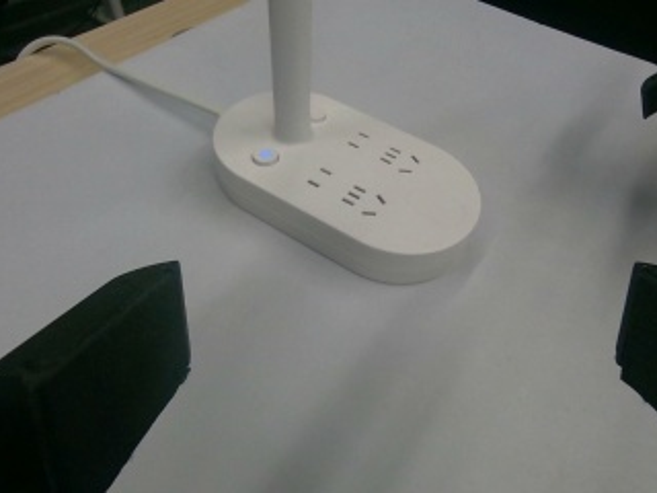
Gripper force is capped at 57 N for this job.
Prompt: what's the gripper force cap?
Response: 57 N

Prompt: Range to the point at [426, 356], in centimeters? Round it. Spell it out.
Response: Twenty-three centimetres

Prompt: From where this photo was taken, how far away is the point at [255, 463], in centimeters? Round it. Spell it out.
Response: Twenty centimetres

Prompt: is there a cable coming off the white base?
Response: yes, there is

Prompt: Could you estimate how far the post seen at [292, 56] is from the camera, in centimeters? Round it. Spell it out.
Response: Twenty-four centimetres

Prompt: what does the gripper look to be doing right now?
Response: It seems to be hovering open over a table near a white socket base, maybe about to interact with it.

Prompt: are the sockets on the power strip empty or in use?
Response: empty, nothing plugged in

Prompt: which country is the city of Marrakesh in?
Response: Morocco

